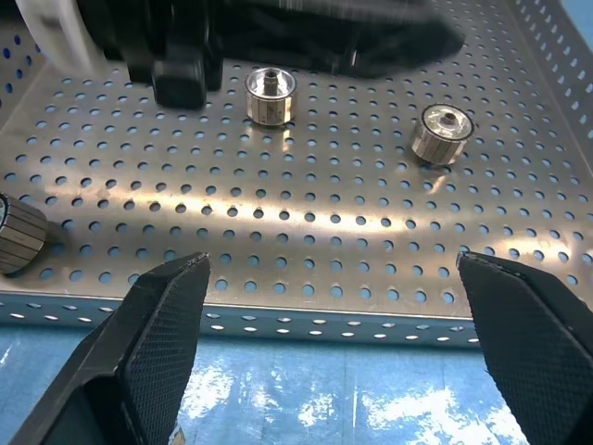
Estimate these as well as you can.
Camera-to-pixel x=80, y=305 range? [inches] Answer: Roughly 6.2 inches
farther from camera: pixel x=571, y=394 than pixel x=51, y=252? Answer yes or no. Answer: No
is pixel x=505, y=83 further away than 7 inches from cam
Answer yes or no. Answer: Yes
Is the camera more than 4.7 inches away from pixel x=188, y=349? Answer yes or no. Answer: No
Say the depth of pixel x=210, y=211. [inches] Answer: Roughly 8.7 inches
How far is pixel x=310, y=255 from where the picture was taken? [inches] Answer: Roughly 8.2 inches
